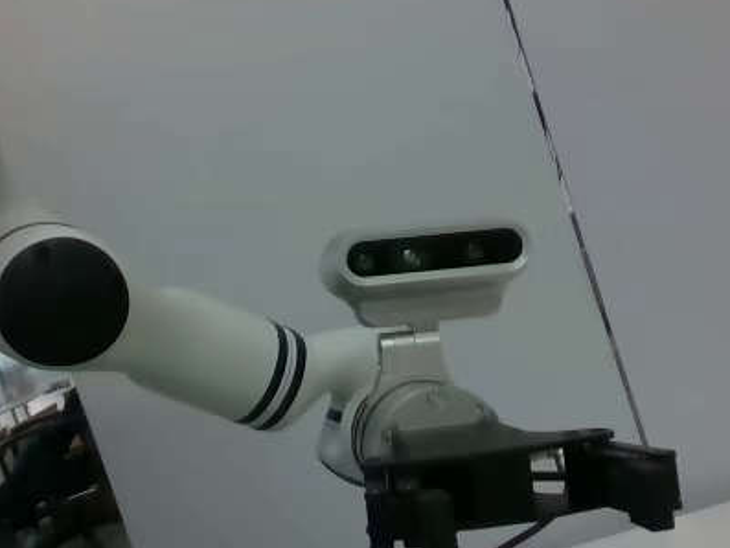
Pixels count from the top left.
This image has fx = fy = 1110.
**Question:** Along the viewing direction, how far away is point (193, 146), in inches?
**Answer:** 33.6 in or so.

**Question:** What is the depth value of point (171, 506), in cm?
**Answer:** The camera is 88.0 cm from point (171, 506).

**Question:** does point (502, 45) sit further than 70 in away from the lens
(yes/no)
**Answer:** no

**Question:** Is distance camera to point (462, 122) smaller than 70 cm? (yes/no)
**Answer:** no

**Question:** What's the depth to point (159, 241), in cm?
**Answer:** It's roughly 86.5 cm from the lens.

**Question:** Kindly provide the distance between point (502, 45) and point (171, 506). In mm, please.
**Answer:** ~438 mm

